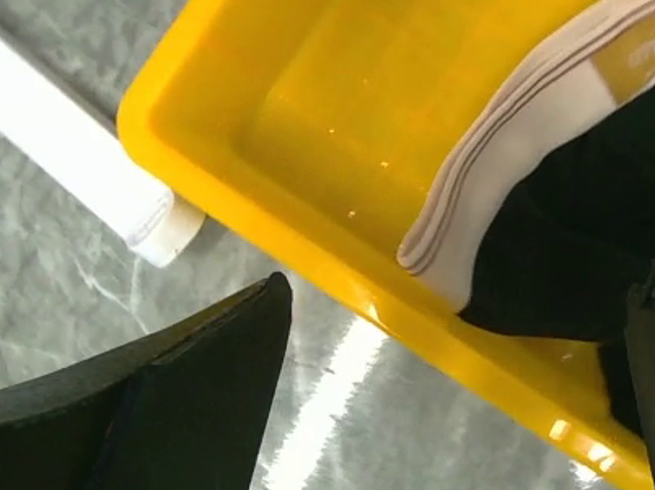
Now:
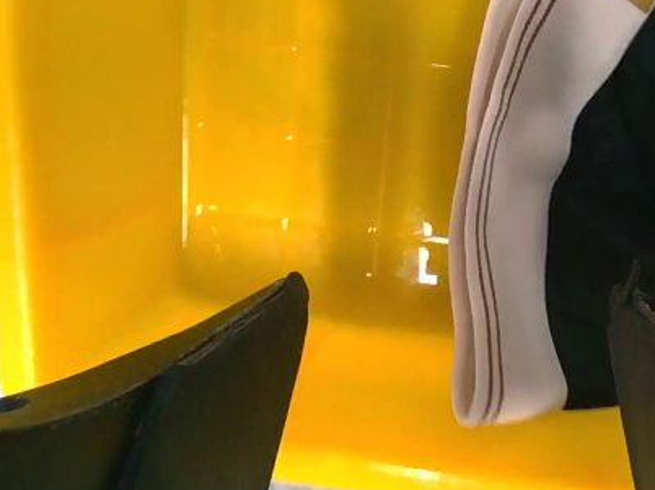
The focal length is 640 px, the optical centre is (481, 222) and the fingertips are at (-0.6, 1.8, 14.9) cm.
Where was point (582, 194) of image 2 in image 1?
[532, 191]
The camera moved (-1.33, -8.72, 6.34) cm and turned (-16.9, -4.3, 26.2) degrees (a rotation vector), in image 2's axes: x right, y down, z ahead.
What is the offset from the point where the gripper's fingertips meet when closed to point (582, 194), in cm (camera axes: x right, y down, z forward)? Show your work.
Same point in image 1: (532, 191)
Lens distortion: small
Corrected for the turn = (532, 191) rotated by (16.9, 4.3, -26.2) degrees = (519, -34)
Parallax in y = -34 − 194 = -228 px
Pixels from centre = -34 − 222 = -256 px
Depth = (focal length × move down − pixels from centre × move ahead) / parallax = (640 × (-8.72) − (-256) × 6.34) / (-228) = (-5580.8 − (-1623.04)) / (-228) = -3957.76 / (-228) = 17.4 cm
Right of the camera = (x − centre x) × depth / focal length = (582 − 481) × 17.4 / 640 = 2.7 cm
Down from the camera = (y − centre y) × depth / focal length = (194 − 222) × 17.4 / 640 = -0.8 cm
Offset = (right, down, depth) − fingertips = (2.7, -0.8, 17.4) − (-0.6, 1.8, 14.9) = (3.3, -2.6, 2.5) cm
If I closed now, would that point be between the fingertips? no
